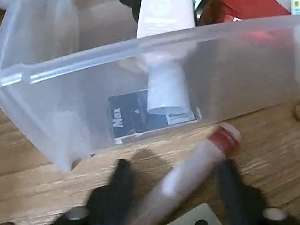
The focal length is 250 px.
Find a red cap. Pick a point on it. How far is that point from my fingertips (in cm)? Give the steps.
Where the fingertips would meet: at (175, 168), depth ≈ 13.1 cm
Red cap: at (224, 139), depth ≈ 12.7 cm
Forward = object depth − fingertip depth = 12.7 − 13.1 = -0.4 cm
Right of the fingertips ≈ 2.5 cm
Down from the fingertips ≈ -1.6 cm
Distance = √(forward² + right² + down²) = √((-0.4)² + 2.5² + (-1.6)²) = 3.0 cm
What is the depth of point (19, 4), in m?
0.087
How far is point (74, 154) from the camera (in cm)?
12.3
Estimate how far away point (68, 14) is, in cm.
18.6
